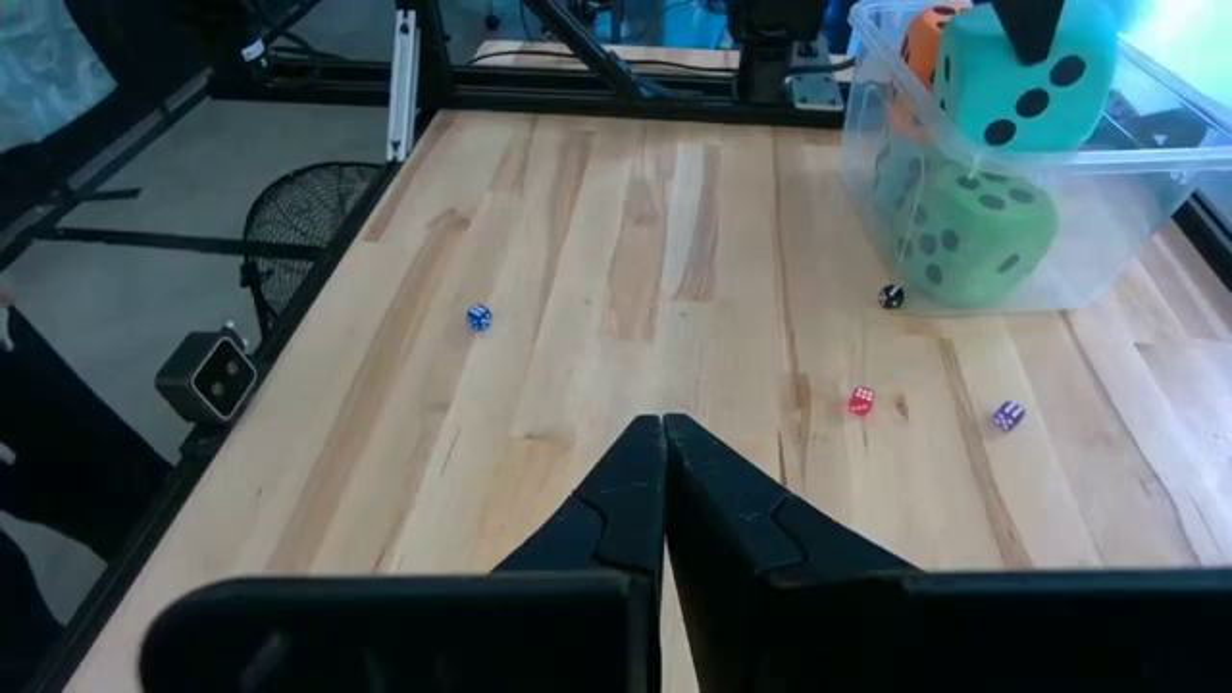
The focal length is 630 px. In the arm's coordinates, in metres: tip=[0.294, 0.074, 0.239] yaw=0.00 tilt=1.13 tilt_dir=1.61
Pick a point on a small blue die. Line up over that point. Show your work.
Small blue die: at (476, 314)
Spot straight below the gripper: below the picture
Error right in the picture ≈ -0.131 m
Error up in the picture ≈ 0.283 m
Picture right, in the arm's axes = (cos(yaw), sin(yaw)) = (cos(0.00), sin(0.00)) = (1.000, 0.000)
Picture up, in the arm's axes = (-sin(yaw), cos(yaw)) = (0.000, 1.000)
Move = error right × picture right + error up × picture up = -0.131 × (1.000, 0.000) + 0.283 × (0.000, 1.000) = (-0.131, 0.283) m
New position = tip + move = (0.294, 0.074) + (-0.131, 0.283) = (0.163, 0.357) m
Distance to move = √((-0.131)² + 0.283²) = 0.312 m
Lined up before moving (within 0.02 m)? 0.312 ≥ 0.02, so no
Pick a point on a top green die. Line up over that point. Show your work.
Top green die: at (1021, 106)
Spot straight below the gripper: below the picture
Error right in the picture ≈ 0.225 m
Error up in the picture ≈ 0.297 m
Picture right, in the arm's axes = (cos(yaw), sin(yaw)) = (cos(0.00), sin(0.00)) = (1.000, 0.000)
Picture up, in the arm's axes = (-sin(yaw), cos(yaw)) = (0.000, 1.000)
Move = error right × picture right + error up × picture up = 0.225 × (1.000, 0.000) + 0.297 × (0.000, 1.000) = (0.225, 0.297) m
New position = tip + move = (0.294, 0.074) + (0.225, 0.297) = (0.519, 0.371) m
Distance to move = √(0.225² + 0.297²) = 0.373 m
Lined up before moving (within 0.02 m)? 0.373 ≥ 0.02, so no
